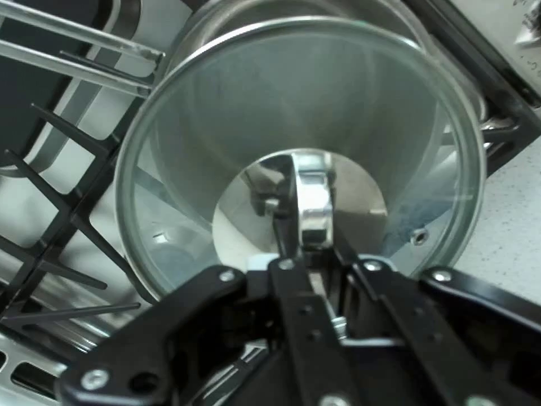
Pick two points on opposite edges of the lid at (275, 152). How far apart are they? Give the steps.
Physical span ≈ 16.1 cm
Edge pixels: (118, 167), (480, 133)
Span in pixels = √((480 - 118)² + (167 - 133)²) = 364 px
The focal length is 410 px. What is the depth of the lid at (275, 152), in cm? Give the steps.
Distance from the camera = focal length × physical span / span in pixels = 410 × 16.1 / 364 = 18.1 cm
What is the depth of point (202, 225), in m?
0.211
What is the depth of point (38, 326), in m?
0.487
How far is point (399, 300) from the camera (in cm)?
10.1
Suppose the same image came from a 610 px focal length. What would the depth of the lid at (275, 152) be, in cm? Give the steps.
Distance from the camera = focal length × physical span / span in pixels = 610 × 16.1 / 364 = 27.0 cm
